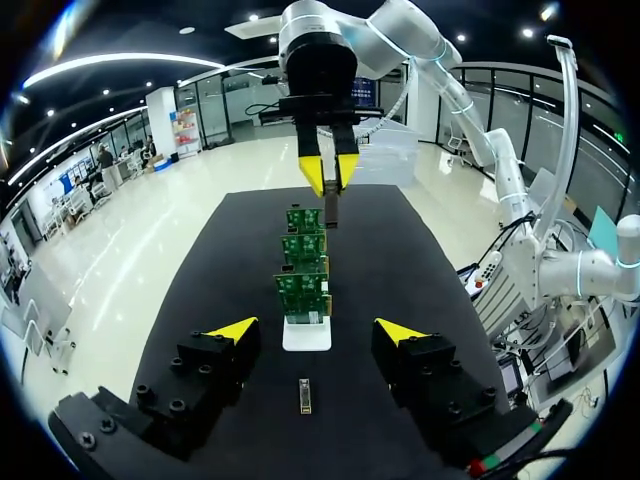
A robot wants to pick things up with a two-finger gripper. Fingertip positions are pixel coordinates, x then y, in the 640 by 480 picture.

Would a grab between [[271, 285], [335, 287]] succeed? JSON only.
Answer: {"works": true}

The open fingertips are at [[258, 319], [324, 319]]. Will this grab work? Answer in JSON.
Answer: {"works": false, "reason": "misses"}

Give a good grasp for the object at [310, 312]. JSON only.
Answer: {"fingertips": [[270, 290], [335, 285]]}

